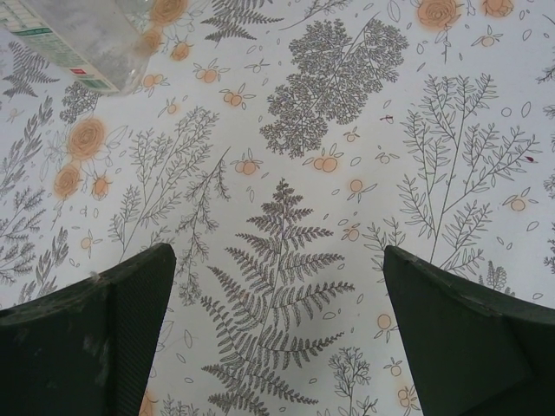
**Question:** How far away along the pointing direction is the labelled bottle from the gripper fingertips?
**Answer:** 18 cm along the approach axis.

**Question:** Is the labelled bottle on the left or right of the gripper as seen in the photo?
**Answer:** Left!

